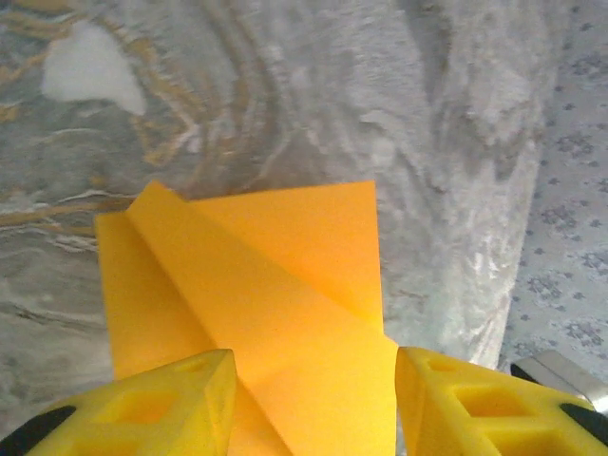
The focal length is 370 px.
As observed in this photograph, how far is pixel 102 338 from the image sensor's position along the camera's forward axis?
0.095 metres

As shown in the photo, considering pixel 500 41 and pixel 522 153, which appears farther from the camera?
pixel 522 153

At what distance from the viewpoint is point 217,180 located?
4.44 inches

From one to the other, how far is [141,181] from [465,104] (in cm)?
23.9

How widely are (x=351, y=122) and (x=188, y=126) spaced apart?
0.260 ft

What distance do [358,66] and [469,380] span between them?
0.427 ft

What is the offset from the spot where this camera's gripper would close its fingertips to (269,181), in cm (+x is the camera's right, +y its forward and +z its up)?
(-1.5, 3.7, 5.1)

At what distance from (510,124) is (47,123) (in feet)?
1.282

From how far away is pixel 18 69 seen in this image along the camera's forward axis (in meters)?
0.072

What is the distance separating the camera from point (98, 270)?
0.298 ft

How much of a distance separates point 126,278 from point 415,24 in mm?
178

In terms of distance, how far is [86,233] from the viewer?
0.286 ft

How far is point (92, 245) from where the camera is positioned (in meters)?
0.089

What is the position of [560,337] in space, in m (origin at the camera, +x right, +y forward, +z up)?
(0.408, 0.599, -0.177)

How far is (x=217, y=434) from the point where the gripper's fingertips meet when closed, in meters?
0.027

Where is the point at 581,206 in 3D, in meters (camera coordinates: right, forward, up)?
(0.420, 0.567, 0.034)

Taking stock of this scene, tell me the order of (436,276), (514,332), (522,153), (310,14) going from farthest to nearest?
(514,332)
(522,153)
(436,276)
(310,14)

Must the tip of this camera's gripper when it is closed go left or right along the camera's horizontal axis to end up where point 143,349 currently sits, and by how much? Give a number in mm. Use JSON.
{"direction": "left", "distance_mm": 45}

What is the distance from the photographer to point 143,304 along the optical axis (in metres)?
0.096

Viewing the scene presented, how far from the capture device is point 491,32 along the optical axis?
10.84 inches

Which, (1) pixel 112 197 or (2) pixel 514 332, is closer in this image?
(1) pixel 112 197

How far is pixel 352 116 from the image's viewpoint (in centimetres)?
16.0

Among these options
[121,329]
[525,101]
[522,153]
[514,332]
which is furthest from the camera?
[514,332]

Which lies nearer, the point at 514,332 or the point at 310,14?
the point at 310,14

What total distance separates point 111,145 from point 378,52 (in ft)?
0.412

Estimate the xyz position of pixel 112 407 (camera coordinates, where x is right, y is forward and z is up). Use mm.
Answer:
(-35, 66, -32)

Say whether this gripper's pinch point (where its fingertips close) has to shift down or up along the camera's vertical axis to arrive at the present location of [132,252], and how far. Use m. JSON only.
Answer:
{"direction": "up", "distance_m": 0.029}
